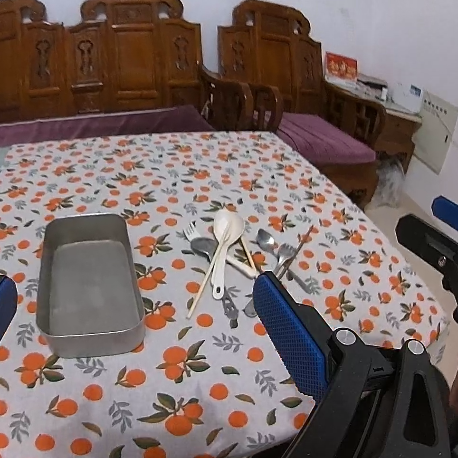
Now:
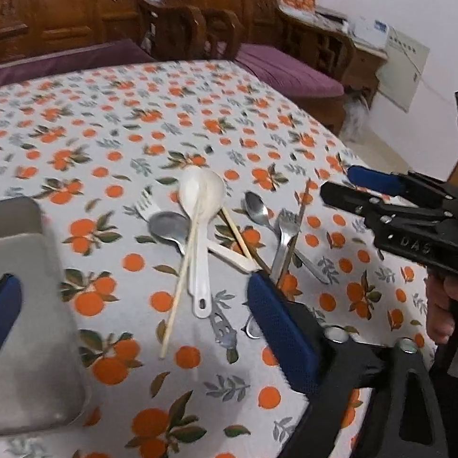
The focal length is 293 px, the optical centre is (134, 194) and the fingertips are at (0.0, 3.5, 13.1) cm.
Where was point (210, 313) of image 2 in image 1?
[222, 297]
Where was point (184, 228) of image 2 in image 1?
[213, 247]
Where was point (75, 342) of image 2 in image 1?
[136, 303]
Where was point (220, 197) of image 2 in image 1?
[240, 231]
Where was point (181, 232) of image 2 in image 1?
[211, 250]
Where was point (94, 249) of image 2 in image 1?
[154, 254]
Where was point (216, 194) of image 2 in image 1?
[237, 229]
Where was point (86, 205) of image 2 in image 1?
[151, 228]
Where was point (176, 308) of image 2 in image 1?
[201, 291]
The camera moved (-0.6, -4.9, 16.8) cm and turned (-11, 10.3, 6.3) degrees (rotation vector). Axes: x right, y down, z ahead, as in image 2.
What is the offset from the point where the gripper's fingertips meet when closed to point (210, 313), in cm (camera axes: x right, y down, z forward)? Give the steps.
In image 1: (222, 297)
Lens distortion: noticeable, but triangulation still works here
With the camera's turn undone = (222, 297) rotated by (11, -10.3, -6.3) degrees = (171, 228)
Shift in y = 228 - 313 = -85 px
Pixels from centre = 228 - 194 = 34 px
Depth = (focal length × move down - pixels from centre × move ahead) / shift = (293 × (-4.9) - 34 × 16.8) / (-85) = (-1435.7 - 571.2) / (-85) = -2006.9 / (-85) = 23.6 cm
Right of the camera ≈ 6.6 cm
Down from the camera ≈ 10.5 cm
Offset = (right, down, depth) - fingertips = (6.6, 10.5, 23.6) - (0.0, 3.5, 13.1) = (6.6, 7.0, 10.5) cm
If I closed now, would that point be between the fingertips? no
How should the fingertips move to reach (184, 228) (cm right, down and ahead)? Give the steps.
In image 1: (213, 247)
Lens distortion: small
With the camera's turn undone = (213, 247) rotated by (11, -10.3, -6.3) degrees = (160, 184)
Shift in y = 184 - 228 = -44 px
Pixels from centre = 184 - 194 = -10 px
Depth = (focal length × move down - pixels from centre × move ahead) / shift = (293 × (-4.9) - (-10) × 16.8) / (-44) = (-1435.7 - (-168)) / (-44) = -1267.7 / (-44) = 28.8 cm
Right of the camera = (x - centre x) × depth / focal length = (184 - 134) × 28.8 / 293 = 4.9 cm
Down from the camera = (y - centre y) × depth / focal length = (228 - 194) × 28.8 / 293 = 3.3 cm
Offset = (right, down, depth) - fingertips = (4.9, 3.3, 28.8) - (0.0, 3.5, 13.1) = (4.9, -0.2, 15.7) cm
If I closed now, would that point be between the fingertips? no
